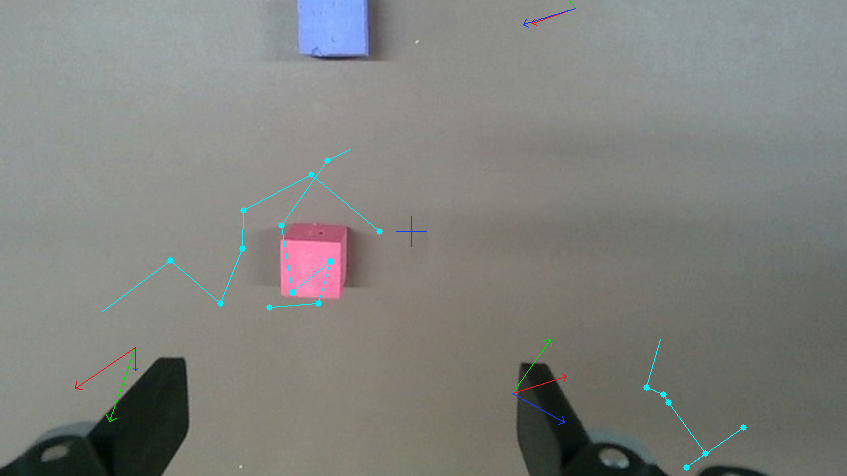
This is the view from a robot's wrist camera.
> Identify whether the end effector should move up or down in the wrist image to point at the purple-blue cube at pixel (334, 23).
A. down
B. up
B
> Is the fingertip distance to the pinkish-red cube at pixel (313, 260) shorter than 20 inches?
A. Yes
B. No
A
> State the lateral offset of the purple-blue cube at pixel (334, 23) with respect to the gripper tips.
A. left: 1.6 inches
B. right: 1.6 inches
A
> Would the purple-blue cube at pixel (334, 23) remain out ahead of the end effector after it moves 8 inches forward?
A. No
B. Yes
B
